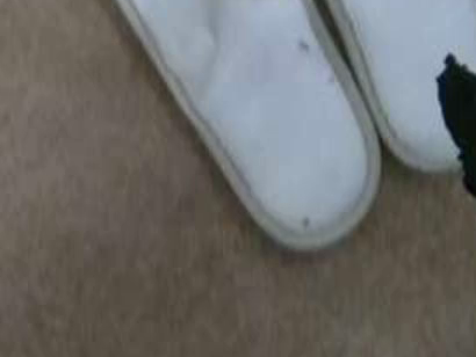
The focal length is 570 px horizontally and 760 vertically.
| depth reading for point x=368, y=46 | 12.9 inches |
| estimated 3D distance, point x=141, y=295 to point x=307, y=127 | 5.0 inches |
| estimated 3D distance, point x=459, y=329 to point x=368, y=46 | 6.0 inches |
| depth order point x=307, y=127 vs point x=459, y=329 - farther | point x=459, y=329 |
| point x=457, y=339 distance from point x=432, y=319 | 0.8 inches |
| estimated depth of point x=415, y=125 | 13.3 inches |
| point x=141, y=295 depth estimate | 13.9 inches |
